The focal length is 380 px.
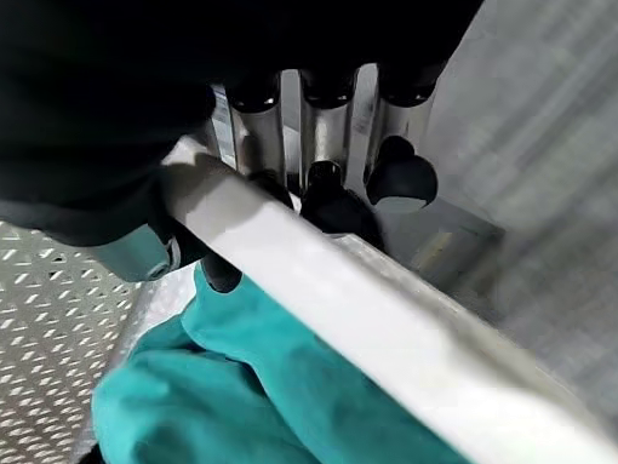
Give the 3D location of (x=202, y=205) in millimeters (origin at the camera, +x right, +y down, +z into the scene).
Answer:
(-25, -6, 89)

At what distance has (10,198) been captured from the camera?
0.060 meters

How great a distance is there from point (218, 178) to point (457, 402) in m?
0.070

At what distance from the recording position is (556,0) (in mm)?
862

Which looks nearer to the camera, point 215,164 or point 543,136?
point 215,164

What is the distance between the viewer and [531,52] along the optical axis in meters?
0.874

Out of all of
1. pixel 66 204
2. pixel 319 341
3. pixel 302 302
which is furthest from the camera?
pixel 319 341

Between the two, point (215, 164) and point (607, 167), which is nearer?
point (215, 164)

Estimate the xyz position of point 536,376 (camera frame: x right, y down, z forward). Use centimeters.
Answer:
(4.4, 2.8, 7.5)

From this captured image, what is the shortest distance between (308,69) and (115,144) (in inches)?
1.94

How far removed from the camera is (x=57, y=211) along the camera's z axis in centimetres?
6.6

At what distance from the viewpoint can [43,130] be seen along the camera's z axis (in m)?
0.053

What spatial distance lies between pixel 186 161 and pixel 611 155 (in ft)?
2.724

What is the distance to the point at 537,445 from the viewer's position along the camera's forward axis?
0.228 feet

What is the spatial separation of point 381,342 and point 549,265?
77.4 centimetres

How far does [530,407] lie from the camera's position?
7.1cm

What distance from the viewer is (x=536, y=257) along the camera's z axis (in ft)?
2.452

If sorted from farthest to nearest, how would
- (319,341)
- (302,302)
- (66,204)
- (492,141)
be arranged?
(492,141) > (319,341) > (302,302) > (66,204)

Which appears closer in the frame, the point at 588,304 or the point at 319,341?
the point at 319,341

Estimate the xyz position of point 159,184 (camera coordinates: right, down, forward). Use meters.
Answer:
(-0.036, -0.011, 0.092)

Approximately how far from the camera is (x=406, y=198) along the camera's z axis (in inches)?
4.76

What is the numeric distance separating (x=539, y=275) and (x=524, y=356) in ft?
2.500
